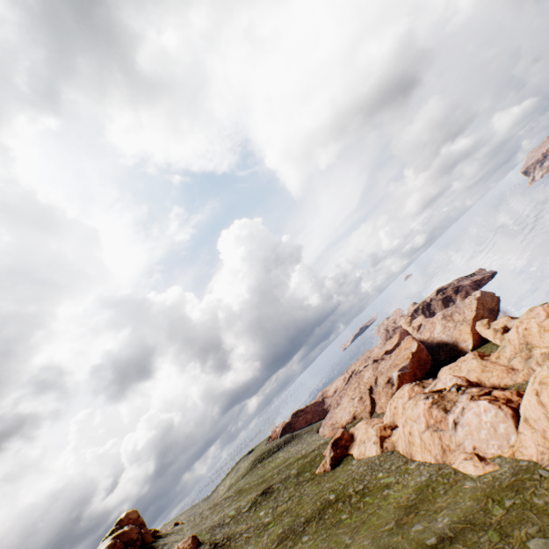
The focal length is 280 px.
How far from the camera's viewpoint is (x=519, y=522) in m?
18.0

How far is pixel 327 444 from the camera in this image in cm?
6436

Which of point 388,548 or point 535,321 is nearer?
point 388,548

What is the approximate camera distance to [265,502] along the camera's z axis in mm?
47979

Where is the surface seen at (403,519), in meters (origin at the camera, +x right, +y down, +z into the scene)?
(11.36, 21.58, 24.42)

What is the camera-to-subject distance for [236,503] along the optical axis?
55.1m

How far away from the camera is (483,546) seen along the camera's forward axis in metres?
17.4

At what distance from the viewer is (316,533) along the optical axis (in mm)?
31241

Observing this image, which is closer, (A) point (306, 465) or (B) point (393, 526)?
(B) point (393, 526)

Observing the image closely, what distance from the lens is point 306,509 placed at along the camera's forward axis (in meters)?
37.8

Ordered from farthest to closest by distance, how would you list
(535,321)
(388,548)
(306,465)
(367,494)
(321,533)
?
1. (306,465)
2. (535,321)
3. (367,494)
4. (321,533)
5. (388,548)

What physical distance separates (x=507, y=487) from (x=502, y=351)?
36.6 metres

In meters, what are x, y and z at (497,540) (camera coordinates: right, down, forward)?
(14.01, 16.75, 17.41)

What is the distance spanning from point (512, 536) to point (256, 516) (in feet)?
128

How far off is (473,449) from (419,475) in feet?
21.7

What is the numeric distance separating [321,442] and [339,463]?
19109 millimetres

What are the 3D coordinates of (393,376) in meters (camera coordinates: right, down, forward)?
(29.71, 25.49, 69.31)

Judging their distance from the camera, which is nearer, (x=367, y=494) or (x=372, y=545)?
(x=372, y=545)

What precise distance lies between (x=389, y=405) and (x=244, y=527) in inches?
1249

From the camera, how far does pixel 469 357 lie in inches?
2172

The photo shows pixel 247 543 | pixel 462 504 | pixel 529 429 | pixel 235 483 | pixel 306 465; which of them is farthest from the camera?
pixel 235 483

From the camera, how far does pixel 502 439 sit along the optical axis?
27.6m

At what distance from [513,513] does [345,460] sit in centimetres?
3642
